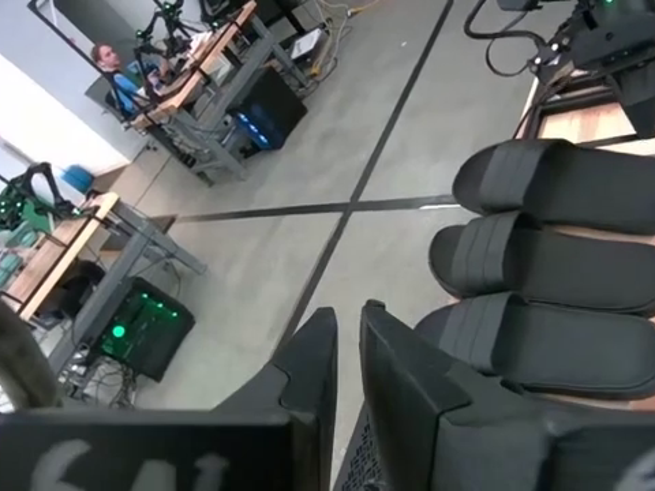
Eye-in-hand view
Which direction, left or right, aligns the end effector with the strap at [468, 336]? -> Right.
up or down, tool frame, gripper line to the strap at [468, 336], how far
I need it in m. -> Down by 0.178m.
Does the TCP fall short of the strap at [468, 336] after 0.15m along its heading? True or false? -> True.
